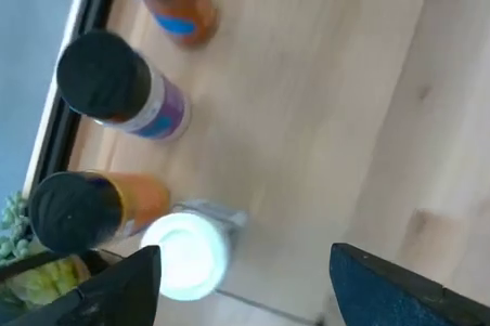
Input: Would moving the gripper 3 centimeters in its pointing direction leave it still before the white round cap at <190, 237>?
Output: Yes
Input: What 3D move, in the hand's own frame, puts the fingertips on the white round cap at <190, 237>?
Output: Move the gripper 2 centimeters to the left, 2 centimeters down and 6 centimeters forward.
